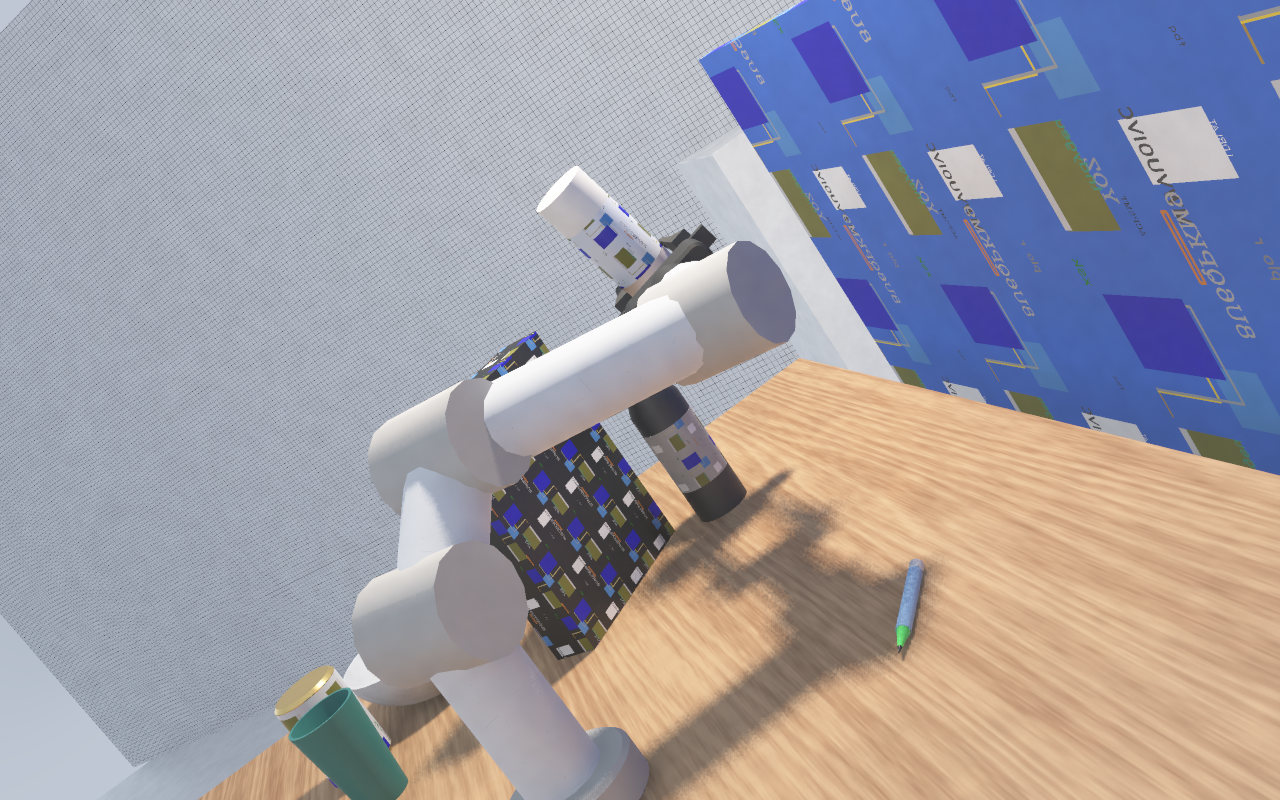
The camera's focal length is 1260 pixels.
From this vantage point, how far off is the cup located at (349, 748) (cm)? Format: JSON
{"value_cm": 119}

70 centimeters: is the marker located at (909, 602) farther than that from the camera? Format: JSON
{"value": true}

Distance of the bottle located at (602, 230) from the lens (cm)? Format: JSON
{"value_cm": 123}

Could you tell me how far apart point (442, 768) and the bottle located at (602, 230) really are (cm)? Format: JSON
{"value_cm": 54}

